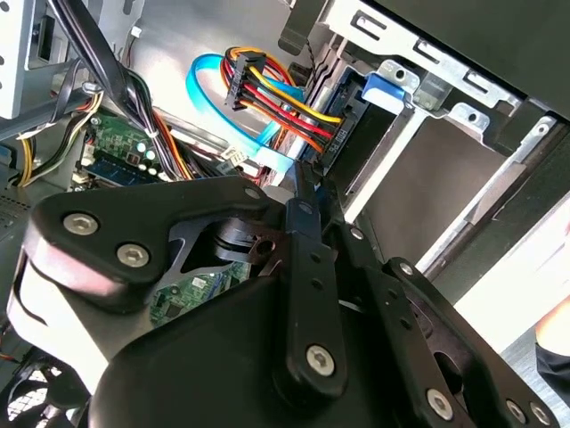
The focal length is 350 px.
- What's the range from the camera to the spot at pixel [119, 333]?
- 6.6 cm
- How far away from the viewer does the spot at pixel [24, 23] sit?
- 13.2 cm
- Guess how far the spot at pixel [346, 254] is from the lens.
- 11.2 cm
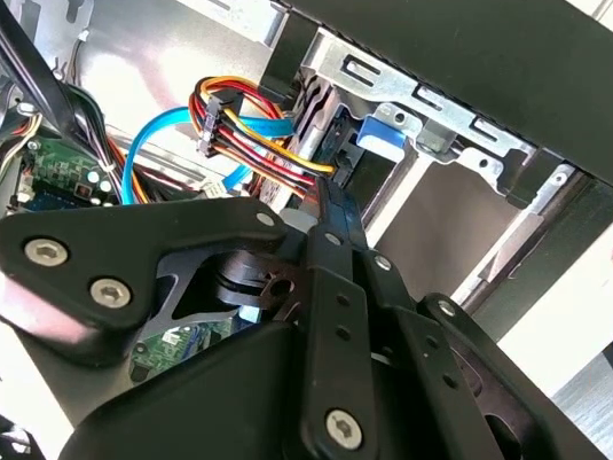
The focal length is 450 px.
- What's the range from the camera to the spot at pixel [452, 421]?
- 7.4 cm
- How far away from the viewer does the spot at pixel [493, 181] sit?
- 16.9 cm
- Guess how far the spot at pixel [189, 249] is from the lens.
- 9.1 cm
